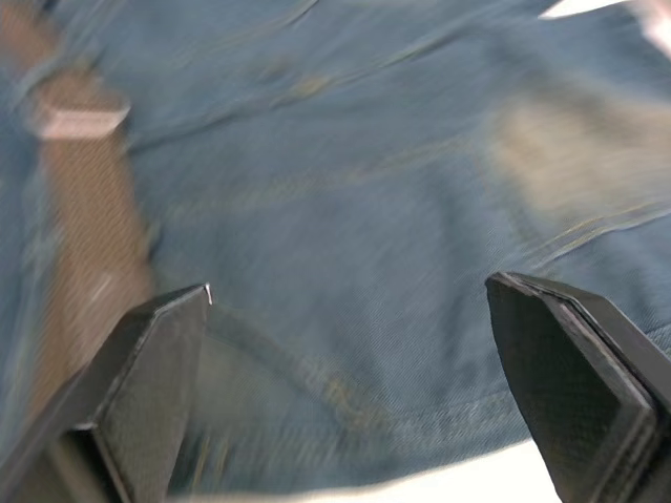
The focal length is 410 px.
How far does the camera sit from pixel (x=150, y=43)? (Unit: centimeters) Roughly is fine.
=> 28 cm
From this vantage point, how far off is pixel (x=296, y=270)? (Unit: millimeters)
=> 212 mm
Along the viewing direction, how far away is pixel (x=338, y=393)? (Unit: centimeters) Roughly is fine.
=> 18 cm
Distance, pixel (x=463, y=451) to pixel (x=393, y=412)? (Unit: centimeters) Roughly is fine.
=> 3 cm
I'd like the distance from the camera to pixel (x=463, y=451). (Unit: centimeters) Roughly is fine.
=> 17 cm
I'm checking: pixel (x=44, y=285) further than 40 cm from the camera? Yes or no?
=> no
